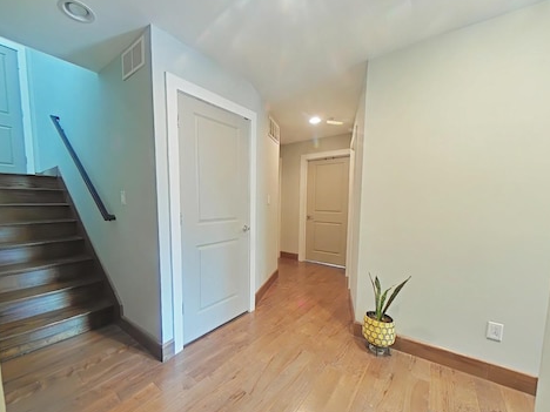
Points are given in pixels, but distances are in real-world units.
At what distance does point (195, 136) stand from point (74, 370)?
184 cm

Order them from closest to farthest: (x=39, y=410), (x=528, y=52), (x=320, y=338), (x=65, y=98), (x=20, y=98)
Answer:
(x=39, y=410) → (x=528, y=52) → (x=320, y=338) → (x=65, y=98) → (x=20, y=98)

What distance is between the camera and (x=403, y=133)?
2018 millimetres

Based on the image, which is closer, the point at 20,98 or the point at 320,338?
the point at 320,338

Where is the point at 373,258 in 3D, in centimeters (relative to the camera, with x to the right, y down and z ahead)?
(74, 44, 213)

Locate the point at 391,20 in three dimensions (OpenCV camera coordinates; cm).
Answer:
(67, -111, 173)

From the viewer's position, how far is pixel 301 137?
177 inches

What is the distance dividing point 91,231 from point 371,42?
115 inches

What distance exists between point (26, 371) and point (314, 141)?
176 inches

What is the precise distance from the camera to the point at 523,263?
1713mm

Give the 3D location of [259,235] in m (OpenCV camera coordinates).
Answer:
(-0.23, 0.35, 2.90)

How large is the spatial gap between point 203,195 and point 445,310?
1.93 m

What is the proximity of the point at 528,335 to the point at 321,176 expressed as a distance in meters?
3.28

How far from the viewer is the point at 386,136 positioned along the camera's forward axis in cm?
208

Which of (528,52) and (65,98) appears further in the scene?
(65,98)

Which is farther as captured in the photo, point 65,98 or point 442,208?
point 65,98

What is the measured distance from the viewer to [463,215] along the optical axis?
1.84 meters

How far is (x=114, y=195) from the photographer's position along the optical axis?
2.00 metres

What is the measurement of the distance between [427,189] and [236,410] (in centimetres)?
186

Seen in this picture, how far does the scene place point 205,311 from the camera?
2010 mm

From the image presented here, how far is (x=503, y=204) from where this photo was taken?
175 centimetres

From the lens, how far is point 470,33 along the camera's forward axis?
71.9 inches

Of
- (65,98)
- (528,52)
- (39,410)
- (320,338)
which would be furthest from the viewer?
(65,98)
